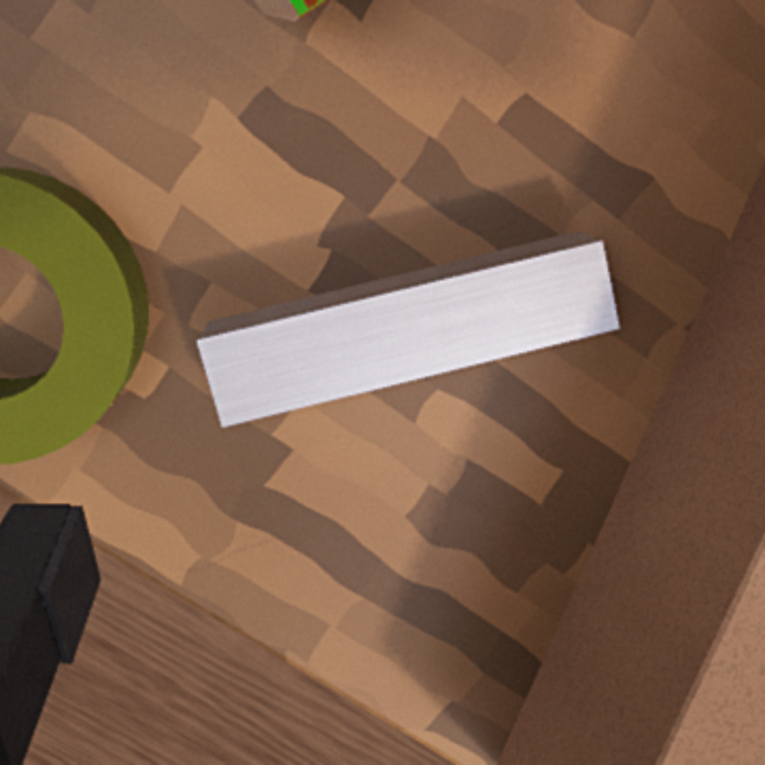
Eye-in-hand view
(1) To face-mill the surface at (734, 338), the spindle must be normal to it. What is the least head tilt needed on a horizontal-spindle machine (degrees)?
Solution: 0
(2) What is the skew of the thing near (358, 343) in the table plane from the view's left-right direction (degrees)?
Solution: 14
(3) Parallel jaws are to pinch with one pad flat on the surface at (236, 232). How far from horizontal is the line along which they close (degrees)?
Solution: 90
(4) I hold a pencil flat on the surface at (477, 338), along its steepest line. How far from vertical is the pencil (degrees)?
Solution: 90
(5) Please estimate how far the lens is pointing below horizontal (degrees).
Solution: 76
